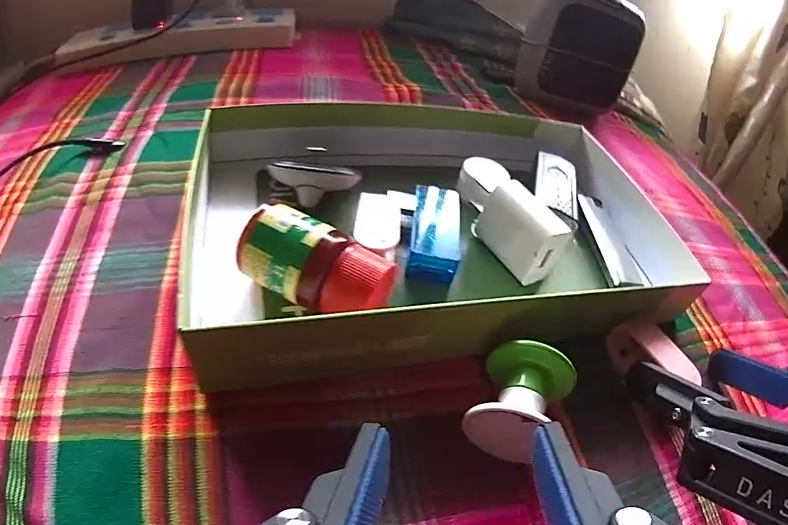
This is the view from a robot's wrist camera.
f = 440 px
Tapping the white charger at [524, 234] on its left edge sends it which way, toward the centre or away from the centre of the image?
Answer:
away from the centre
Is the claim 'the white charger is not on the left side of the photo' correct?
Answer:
yes
